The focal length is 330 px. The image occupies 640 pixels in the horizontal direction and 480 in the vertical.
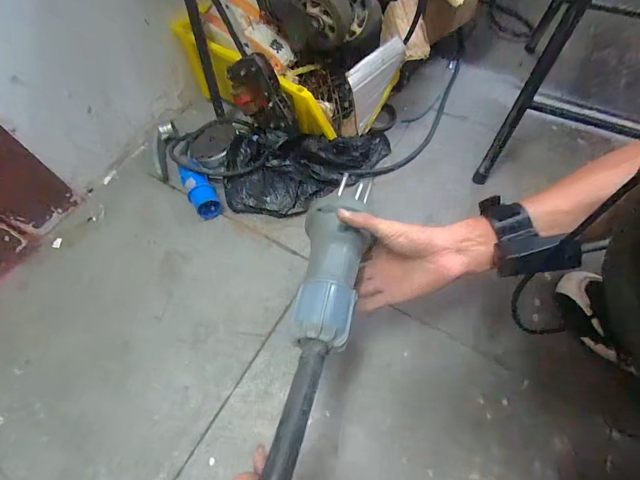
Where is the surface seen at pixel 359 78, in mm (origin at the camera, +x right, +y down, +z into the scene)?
(59, -242, 496)

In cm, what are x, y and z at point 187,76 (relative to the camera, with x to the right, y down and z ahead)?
(-27.1, -33.5, 67.9)

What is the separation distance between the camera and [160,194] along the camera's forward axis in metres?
0.625

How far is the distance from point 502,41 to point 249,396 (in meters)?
0.933

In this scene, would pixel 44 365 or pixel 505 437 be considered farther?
pixel 44 365

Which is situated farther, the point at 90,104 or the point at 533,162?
the point at 533,162

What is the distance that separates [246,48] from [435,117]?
40.4 centimetres

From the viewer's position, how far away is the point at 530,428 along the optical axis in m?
0.434

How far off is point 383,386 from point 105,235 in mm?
529

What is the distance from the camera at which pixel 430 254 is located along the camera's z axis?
363mm

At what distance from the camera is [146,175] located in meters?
0.646

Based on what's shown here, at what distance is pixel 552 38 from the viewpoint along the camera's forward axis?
0.724m

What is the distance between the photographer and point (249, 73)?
0.527 metres

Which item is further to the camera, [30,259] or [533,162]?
[533,162]

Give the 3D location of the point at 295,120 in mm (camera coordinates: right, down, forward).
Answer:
(-41, -207, 573)

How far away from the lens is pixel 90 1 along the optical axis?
506 millimetres

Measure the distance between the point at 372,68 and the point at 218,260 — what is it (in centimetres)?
39.1

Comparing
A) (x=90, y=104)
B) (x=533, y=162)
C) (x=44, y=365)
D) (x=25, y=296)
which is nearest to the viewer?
(x=44, y=365)

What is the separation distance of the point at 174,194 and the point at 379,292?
1.432ft

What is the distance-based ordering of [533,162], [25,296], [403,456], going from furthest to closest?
[533,162]
[25,296]
[403,456]

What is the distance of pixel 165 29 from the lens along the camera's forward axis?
597 mm

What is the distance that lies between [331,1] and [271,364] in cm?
54.9

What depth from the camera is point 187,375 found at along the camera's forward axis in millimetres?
473
